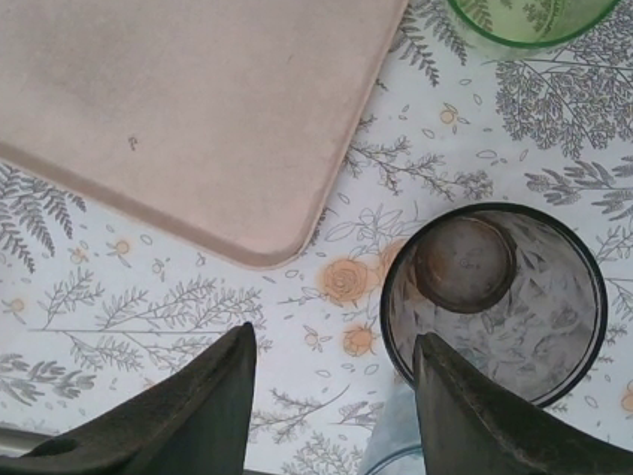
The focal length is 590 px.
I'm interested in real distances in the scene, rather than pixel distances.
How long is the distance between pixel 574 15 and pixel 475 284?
0.16m

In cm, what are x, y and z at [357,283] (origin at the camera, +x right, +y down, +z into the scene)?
(2.6, 2.8, 36.3)

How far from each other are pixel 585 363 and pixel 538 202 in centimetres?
14.9

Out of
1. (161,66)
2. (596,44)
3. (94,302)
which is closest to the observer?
(596,44)

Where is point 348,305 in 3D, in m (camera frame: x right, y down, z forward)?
(0.020, 0.043, 0.365)

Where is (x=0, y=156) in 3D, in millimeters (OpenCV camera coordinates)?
(-202, -52, 385)

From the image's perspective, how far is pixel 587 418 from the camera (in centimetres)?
34.8

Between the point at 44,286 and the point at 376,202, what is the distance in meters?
0.23

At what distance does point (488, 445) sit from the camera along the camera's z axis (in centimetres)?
7.5

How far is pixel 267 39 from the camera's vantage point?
1.159 ft

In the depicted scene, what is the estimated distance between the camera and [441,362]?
11.6 centimetres

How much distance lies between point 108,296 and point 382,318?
0.23 meters

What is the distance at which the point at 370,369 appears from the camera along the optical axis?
1.205 feet

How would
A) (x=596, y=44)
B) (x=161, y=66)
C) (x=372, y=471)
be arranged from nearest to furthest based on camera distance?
(x=372, y=471) → (x=596, y=44) → (x=161, y=66)

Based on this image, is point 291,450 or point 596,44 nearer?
point 596,44

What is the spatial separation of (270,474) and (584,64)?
0.32 meters

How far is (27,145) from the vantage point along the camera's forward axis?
387 millimetres

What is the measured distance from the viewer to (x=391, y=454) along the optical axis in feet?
0.75

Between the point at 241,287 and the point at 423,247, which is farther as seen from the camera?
the point at 241,287

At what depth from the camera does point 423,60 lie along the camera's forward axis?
0.34 meters

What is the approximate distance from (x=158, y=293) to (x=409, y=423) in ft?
0.65

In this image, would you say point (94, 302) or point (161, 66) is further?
point (94, 302)

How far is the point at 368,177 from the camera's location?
0.35m
